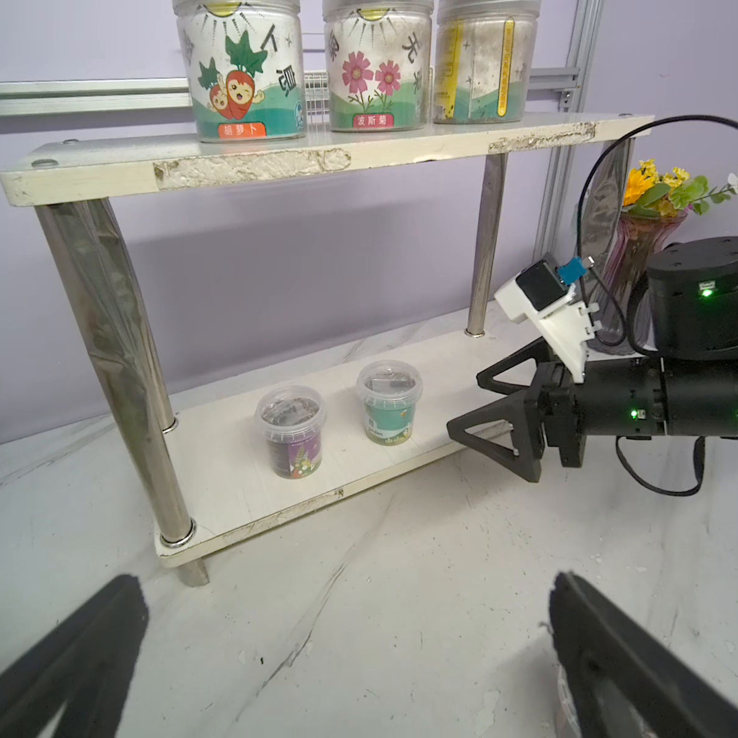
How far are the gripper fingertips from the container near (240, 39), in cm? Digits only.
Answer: 29.6
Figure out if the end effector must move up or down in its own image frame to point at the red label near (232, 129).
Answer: up
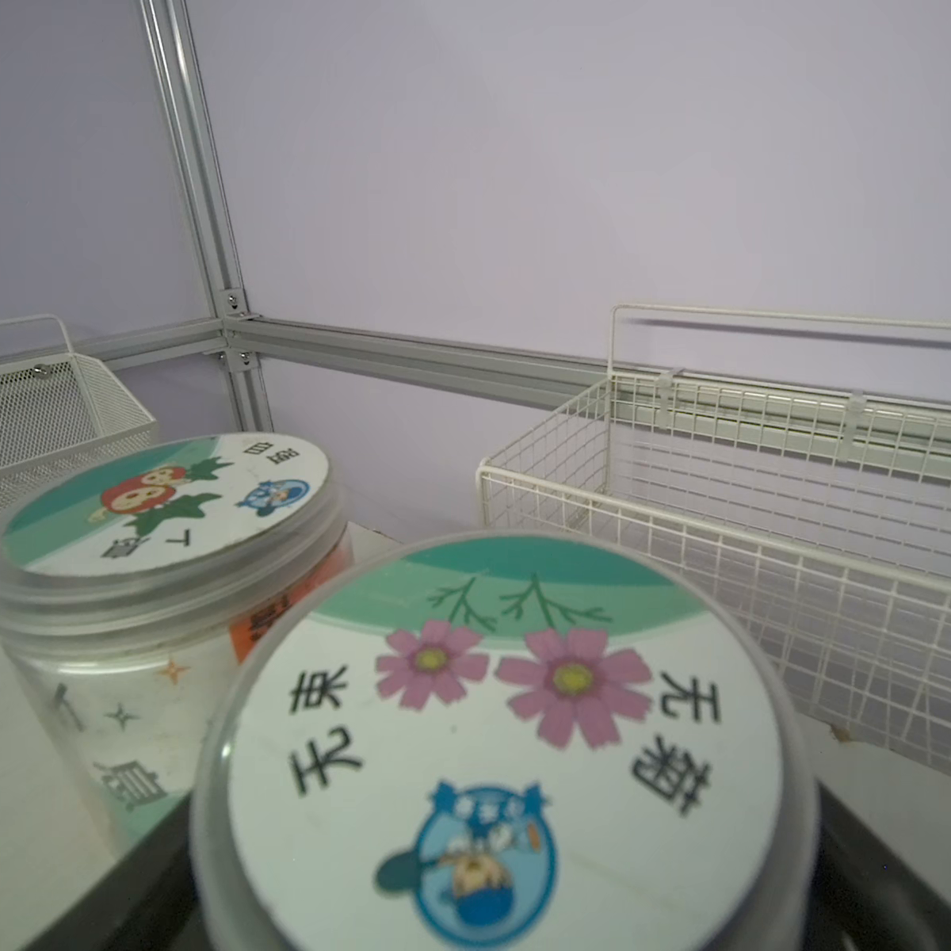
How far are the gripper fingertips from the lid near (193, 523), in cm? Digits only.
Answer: 8.7
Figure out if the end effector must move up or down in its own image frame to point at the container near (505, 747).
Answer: up
